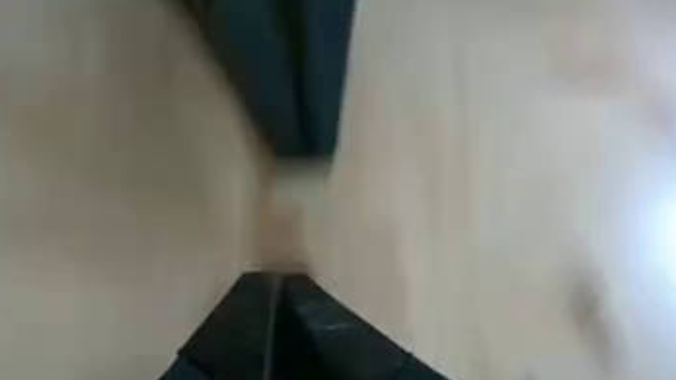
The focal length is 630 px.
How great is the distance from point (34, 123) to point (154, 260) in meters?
0.044

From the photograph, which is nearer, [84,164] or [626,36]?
[84,164]

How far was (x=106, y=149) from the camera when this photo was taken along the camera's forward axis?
13.5 centimetres

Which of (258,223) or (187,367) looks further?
(258,223)

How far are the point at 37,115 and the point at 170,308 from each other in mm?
56

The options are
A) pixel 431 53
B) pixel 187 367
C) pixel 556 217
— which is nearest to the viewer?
pixel 187 367

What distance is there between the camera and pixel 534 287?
0.478 feet

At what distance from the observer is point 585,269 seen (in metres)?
0.153

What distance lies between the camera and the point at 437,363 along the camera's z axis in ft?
0.422

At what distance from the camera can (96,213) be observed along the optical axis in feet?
0.412

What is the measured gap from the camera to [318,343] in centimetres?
7.9

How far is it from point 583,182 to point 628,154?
19 mm

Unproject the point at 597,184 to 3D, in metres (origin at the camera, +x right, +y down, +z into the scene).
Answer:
(0.063, -0.001, 0.170)

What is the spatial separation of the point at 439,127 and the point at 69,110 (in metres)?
0.091

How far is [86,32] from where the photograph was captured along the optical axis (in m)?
0.153

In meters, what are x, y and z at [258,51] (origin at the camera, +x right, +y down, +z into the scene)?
(-0.015, -0.025, 0.115)

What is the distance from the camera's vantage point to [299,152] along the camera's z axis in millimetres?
119

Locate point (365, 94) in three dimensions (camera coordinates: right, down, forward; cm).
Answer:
(0.6, -2.4, 16.6)

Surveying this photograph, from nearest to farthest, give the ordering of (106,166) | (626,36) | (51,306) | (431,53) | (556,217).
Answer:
(51,306), (106,166), (556,217), (431,53), (626,36)

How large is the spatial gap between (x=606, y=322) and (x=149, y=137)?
10.7 centimetres

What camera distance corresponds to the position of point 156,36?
0.159 meters

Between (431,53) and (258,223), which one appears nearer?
(258,223)

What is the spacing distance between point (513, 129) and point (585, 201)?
0.025 metres
